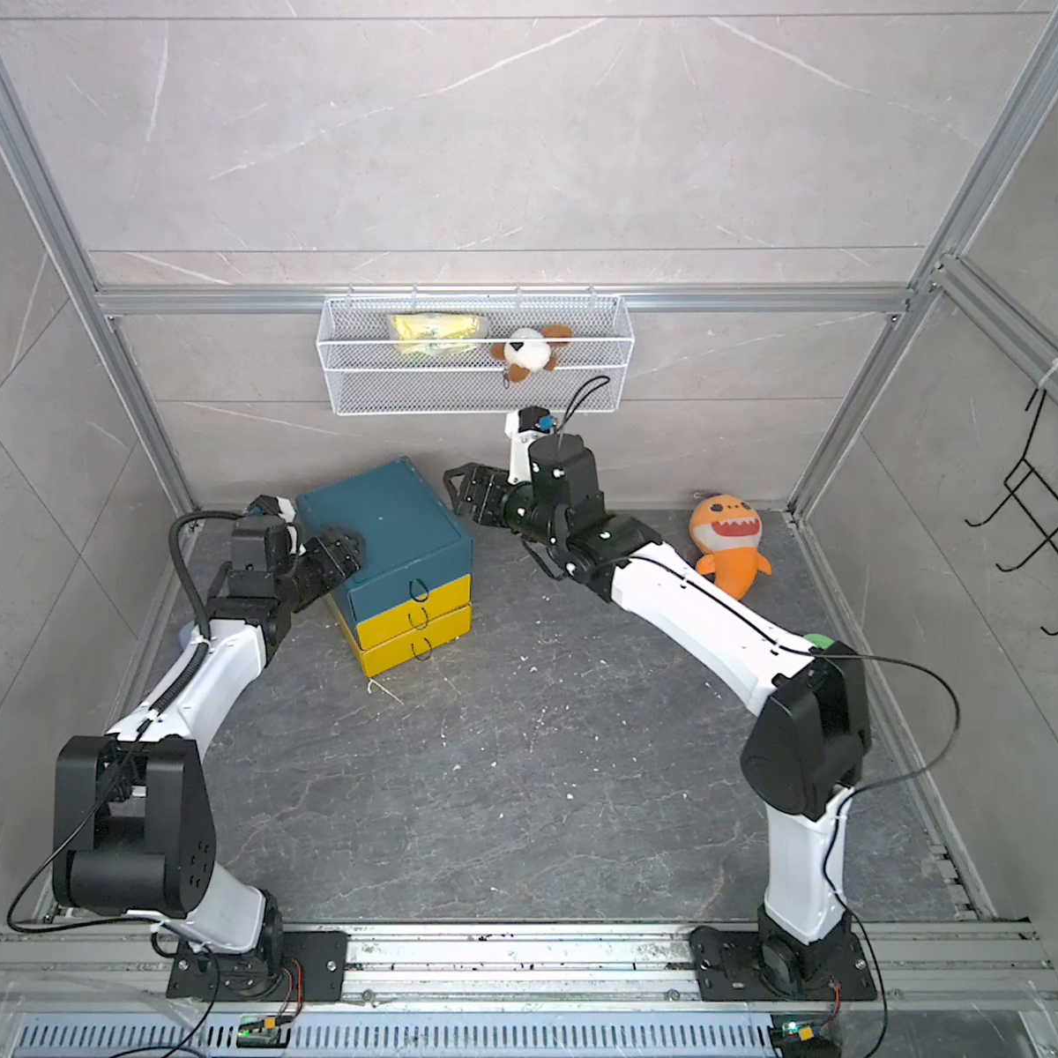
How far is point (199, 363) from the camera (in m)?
1.032
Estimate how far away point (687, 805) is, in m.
0.876
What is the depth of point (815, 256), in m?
0.908
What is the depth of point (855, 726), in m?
0.528
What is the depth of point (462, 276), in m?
0.928
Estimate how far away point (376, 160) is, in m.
0.809
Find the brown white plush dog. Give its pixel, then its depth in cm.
(525, 352), 87.2 cm
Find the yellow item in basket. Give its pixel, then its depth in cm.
(413, 334), 85.5 cm
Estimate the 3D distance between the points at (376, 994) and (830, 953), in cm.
49.3
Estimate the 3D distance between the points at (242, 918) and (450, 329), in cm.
71.5
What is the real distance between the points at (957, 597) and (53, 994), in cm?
125.9
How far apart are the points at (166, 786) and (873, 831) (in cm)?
88.0
